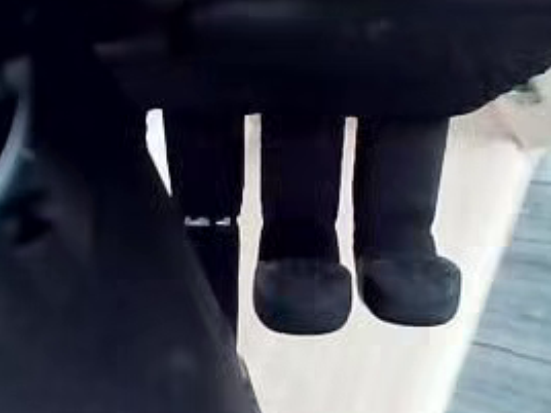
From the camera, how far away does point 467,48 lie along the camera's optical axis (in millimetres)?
62

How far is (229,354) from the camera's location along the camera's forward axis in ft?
0.227

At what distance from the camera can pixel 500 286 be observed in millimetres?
664

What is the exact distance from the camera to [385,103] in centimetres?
7.4

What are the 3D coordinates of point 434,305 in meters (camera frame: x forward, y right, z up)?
(0.131, 0.034, -0.021)

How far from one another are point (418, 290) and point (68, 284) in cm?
9.1

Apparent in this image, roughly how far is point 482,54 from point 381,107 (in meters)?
0.015

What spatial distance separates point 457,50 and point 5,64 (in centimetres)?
4.1

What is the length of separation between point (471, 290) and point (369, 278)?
56.5 centimetres

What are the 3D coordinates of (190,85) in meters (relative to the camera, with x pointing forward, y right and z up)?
(0.063, -0.009, 0.012)

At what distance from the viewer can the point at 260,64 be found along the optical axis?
0.199 feet

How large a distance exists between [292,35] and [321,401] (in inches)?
25.88

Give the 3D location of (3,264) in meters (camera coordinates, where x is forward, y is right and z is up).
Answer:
(0.048, -0.021, -0.004)

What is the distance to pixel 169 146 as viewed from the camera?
12.1cm

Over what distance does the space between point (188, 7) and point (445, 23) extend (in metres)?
0.023

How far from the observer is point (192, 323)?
0.203ft

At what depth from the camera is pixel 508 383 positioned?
0.622m

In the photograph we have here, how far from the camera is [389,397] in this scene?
0.632 meters
